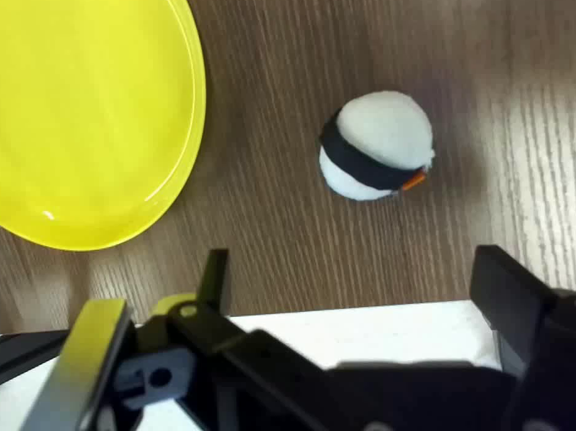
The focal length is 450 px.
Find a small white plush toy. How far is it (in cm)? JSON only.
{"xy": [377, 136], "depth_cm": 18.2}
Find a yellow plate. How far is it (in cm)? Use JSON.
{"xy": [56, 75], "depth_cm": 25.5}
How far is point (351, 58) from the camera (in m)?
0.210
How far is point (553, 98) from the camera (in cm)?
19.2
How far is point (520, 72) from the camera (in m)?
0.192
